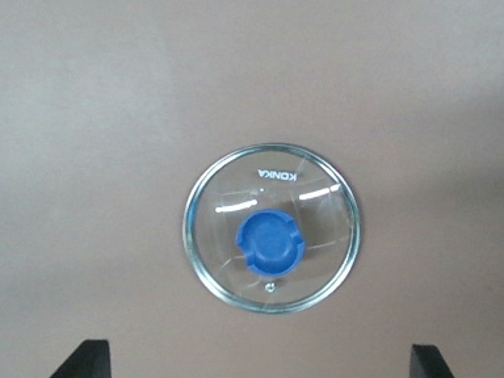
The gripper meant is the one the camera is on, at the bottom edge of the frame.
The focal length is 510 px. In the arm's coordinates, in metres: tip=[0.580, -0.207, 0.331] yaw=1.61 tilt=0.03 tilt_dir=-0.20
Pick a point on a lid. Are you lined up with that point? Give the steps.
Lid: pixel (272, 229)
Spot straight below the gripper: (284, 213)
Gap right in the picture ~ -0.011 m
Gap up in the picture ~ -0.014 m
Picture right, in the arm's axes = (cos(yaw), sin(yaw)) = (cos(1.61), sin(1.61)) = (-0.039, 0.999)
Picture up, in the arm's axes = (-sin(yaw), cos(yaw)) = (-0.999, -0.039)
Move = gap right * picture right + gap up * picture up = -0.011 * (-0.039, 0.999) + (-0.014) * (-0.999, -0.039) = (0.014, -0.010) m
Goal = tip + move = (0.580, -0.207) + (0.014, -0.010) = (0.594, -0.217) m
Distance to move = sqrt(0.014**2 + (-0.010)**2) = 0.017 m
Lined up (within 0.02 m)? 0.017 < 0.02, so yes
